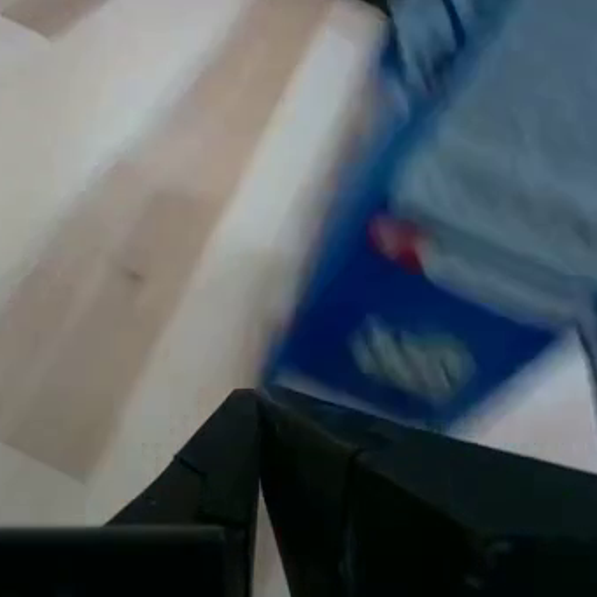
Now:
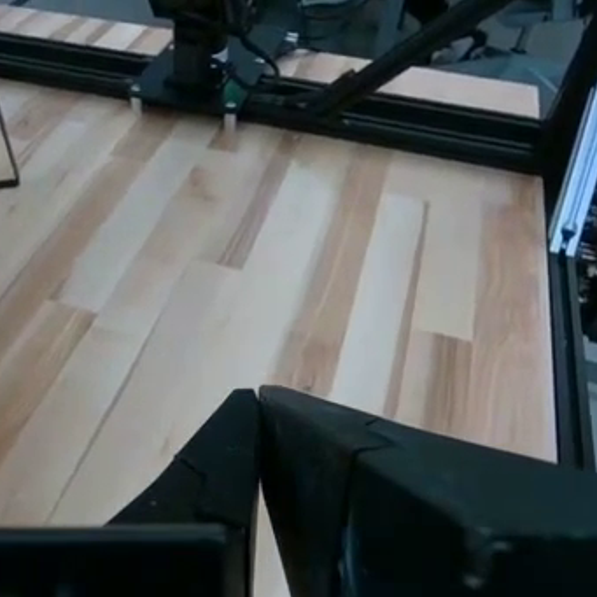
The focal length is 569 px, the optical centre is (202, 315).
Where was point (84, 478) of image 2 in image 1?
out of view
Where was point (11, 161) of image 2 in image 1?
out of view
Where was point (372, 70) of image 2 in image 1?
out of view
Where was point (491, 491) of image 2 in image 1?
on the gripper
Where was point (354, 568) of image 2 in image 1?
on the gripper
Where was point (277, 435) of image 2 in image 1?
on the gripper
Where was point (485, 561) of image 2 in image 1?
on the gripper
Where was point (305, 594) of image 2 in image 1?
on the gripper
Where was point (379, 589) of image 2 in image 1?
on the gripper
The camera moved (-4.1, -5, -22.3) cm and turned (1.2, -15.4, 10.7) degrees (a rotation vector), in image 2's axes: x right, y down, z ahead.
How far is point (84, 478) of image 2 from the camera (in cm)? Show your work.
Same point in image 1: out of view, so can't triangulate
Depth by eye ~ 35.1 cm
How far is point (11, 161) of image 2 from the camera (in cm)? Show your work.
Same point in image 1: out of view, so can't triangulate
Depth by eye ~ 56.4 cm
